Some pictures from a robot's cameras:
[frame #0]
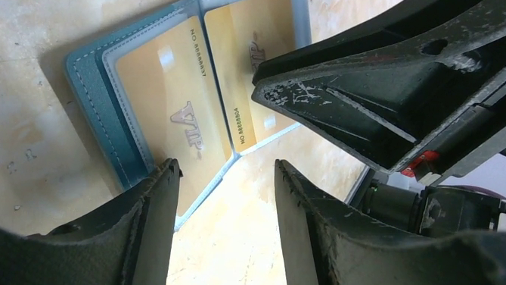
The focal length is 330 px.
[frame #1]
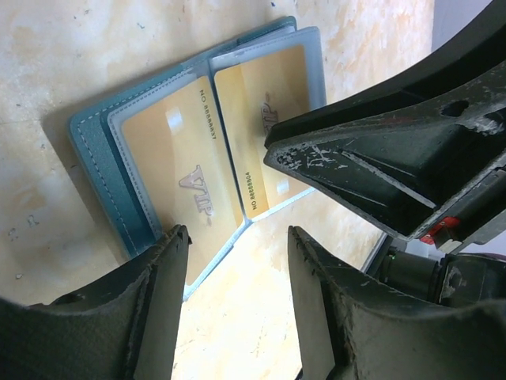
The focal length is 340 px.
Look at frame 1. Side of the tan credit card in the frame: left.
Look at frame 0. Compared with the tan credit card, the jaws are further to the right in the image.
